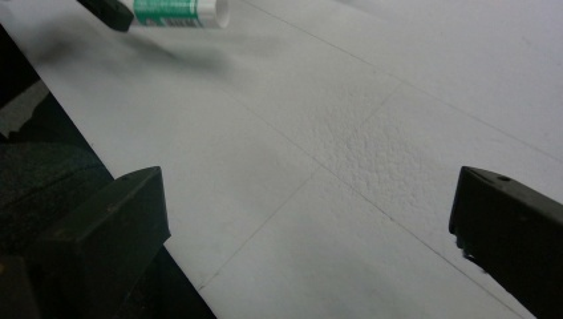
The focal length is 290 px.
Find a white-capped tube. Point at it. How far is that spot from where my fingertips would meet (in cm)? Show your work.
Where the fingertips would meet: pixel (303, 176), depth ≈ 11.2 cm
White-capped tube: pixel (193, 13), depth ≈ 21.4 cm
Ahead = object depth - fingertip depth = 21.4 - 11.2 = 10.2 cm
Right of the fingertips ≈ -7.4 cm
Down from the fingertips ≈ -11.5 cm
Distance = √(ahead² + right² + down²) = √(10.2² + (-7.4)² + (-11.5)²) = 17.1 cm
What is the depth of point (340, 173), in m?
0.190
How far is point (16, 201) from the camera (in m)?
0.178
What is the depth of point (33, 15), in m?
0.347
